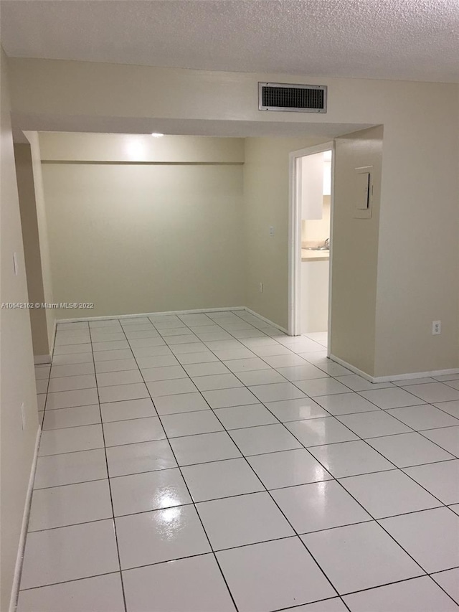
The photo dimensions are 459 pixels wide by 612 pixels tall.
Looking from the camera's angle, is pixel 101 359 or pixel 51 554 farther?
pixel 101 359

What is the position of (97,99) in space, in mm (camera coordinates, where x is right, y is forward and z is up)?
(-811, 2986, 1266)

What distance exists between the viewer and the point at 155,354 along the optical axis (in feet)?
15.5

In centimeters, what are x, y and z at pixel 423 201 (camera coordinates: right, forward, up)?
(148, 372, 80)

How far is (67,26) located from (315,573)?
270 cm

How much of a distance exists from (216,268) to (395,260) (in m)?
3.16

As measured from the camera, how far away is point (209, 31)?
2471 mm

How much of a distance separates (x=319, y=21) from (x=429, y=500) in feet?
7.75

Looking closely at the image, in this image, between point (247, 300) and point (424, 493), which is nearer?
point (424, 493)

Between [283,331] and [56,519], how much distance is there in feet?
11.9

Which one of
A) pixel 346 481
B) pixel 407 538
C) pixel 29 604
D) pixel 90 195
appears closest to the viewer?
pixel 29 604

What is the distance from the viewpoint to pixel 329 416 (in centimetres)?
328

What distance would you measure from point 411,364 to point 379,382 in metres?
0.33

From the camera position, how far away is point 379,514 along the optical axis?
2.22 meters

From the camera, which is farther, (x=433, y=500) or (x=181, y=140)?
(x=181, y=140)

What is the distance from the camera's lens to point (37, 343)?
450 cm

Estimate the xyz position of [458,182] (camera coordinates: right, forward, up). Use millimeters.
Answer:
(1767, 3758, 951)

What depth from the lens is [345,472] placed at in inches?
102

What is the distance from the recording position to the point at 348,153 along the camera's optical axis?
396cm

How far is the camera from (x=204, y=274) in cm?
652

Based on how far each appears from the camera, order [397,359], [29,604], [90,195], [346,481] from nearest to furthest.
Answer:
[29,604] → [346,481] → [397,359] → [90,195]

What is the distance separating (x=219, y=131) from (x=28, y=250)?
215 cm

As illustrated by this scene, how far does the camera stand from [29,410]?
2.69 metres
